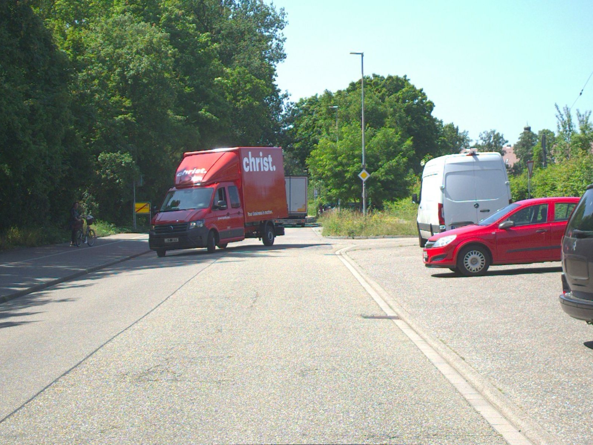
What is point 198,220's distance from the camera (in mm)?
39568

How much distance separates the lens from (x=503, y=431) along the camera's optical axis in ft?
28.6

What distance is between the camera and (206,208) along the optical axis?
131 feet

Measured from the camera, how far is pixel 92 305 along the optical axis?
2016 cm

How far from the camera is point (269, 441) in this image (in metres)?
8.29

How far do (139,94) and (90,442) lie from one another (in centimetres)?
6828

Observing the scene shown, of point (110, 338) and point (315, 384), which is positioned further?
point (110, 338)

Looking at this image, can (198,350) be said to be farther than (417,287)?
No

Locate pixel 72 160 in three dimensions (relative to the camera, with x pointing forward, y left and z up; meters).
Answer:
(48.77, 8.61, 2.37)

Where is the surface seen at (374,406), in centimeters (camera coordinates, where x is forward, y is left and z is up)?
(974, -60, -140)

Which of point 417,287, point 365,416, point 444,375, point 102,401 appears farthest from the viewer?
point 417,287

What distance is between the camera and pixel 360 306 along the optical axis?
19336mm

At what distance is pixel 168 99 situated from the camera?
75.7 m

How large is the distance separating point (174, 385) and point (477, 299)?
9659mm

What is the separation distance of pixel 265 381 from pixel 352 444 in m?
2.98

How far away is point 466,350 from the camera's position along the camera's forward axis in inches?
524

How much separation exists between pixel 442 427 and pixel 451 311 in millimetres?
9157

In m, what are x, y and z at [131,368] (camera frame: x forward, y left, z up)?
(12.00, 1.56, -1.36)

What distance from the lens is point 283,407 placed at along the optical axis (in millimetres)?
9619

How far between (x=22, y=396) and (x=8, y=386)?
0.75 m

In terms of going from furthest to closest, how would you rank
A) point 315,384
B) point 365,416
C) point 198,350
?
point 198,350
point 315,384
point 365,416

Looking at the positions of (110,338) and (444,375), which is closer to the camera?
(444,375)

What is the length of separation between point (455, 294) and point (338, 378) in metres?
9.47
